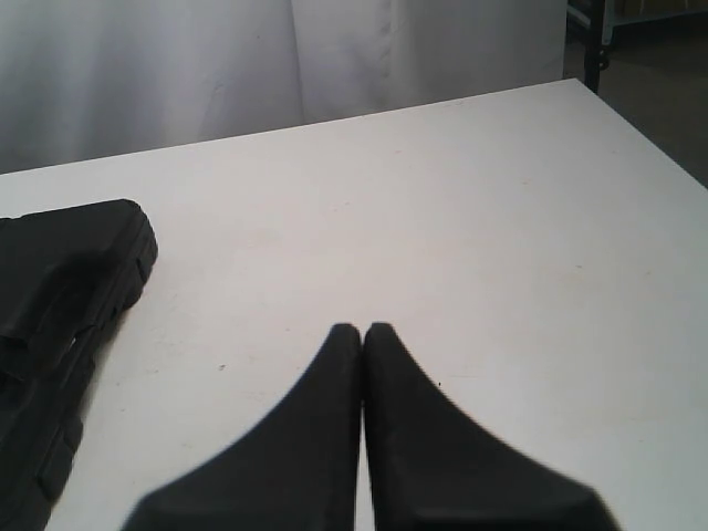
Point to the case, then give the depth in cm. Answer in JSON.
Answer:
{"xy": [65, 277], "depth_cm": 40.0}

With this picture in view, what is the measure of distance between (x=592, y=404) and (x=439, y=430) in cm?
27.2

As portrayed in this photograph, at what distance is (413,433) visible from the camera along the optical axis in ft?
0.237

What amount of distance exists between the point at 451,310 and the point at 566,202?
16.2 cm

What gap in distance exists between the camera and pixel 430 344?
35.8 centimetres

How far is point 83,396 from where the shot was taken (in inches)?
14.36

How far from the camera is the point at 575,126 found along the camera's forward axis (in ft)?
1.884

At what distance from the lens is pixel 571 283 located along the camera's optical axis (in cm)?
38.6

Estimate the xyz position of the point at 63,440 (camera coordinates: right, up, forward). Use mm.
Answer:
(-164, -113, 313)

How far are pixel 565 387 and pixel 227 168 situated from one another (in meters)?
0.426

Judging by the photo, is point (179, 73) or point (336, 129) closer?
point (336, 129)

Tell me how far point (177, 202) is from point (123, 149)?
363 millimetres

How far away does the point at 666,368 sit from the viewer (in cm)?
31.9

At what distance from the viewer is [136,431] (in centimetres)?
33.5

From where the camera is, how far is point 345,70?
781 mm

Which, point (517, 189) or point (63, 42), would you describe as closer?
point (517, 189)

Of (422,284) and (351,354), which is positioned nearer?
(351,354)

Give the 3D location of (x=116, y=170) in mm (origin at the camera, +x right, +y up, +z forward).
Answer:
(-277, 84, 643)
